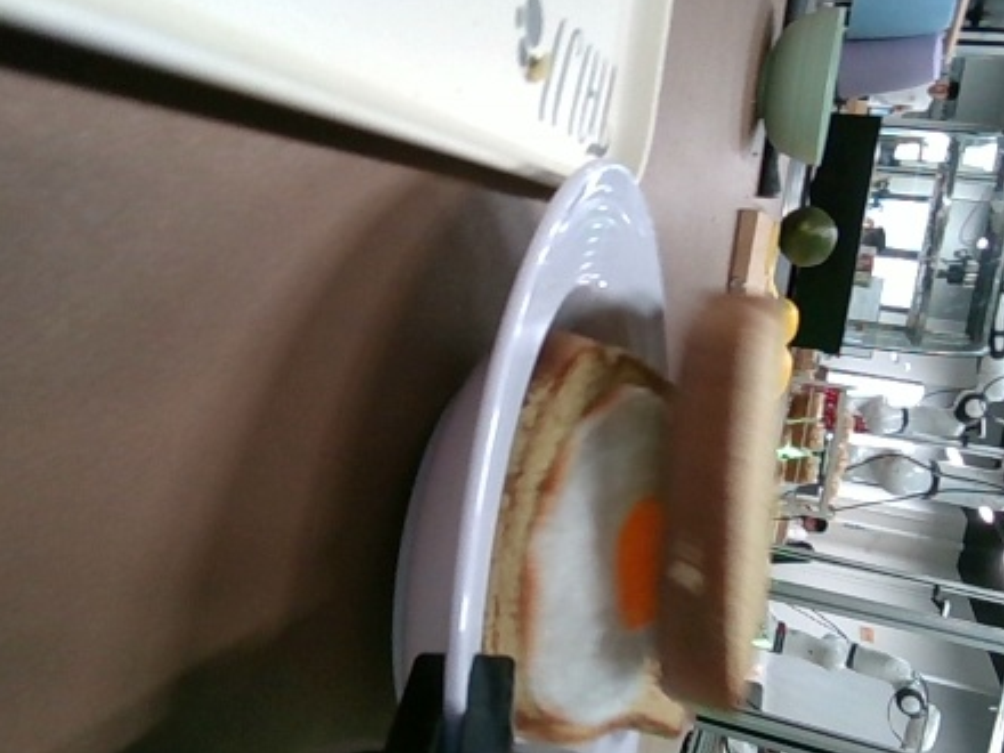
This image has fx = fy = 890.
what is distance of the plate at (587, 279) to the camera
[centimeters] About 21.8 centimeters.
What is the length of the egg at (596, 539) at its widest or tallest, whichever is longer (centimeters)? About 8.0 centimeters.
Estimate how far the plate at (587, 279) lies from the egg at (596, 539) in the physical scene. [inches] About 2.5 inches.
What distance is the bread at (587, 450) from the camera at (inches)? About 8.2 inches.
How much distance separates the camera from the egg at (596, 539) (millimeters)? About 213 millimeters.
